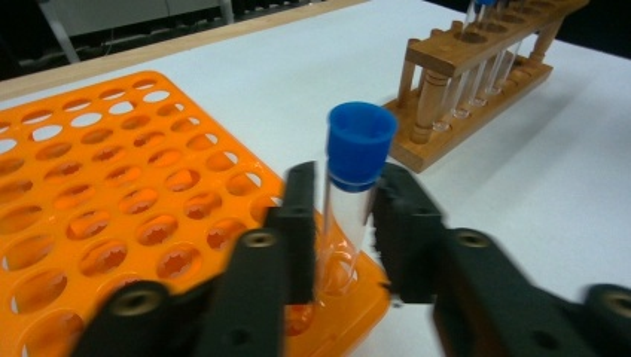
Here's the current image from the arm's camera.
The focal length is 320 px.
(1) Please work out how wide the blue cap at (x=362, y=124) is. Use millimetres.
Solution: 14
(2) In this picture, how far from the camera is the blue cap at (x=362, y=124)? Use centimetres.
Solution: 7.8
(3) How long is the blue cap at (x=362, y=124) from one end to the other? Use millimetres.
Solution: 21
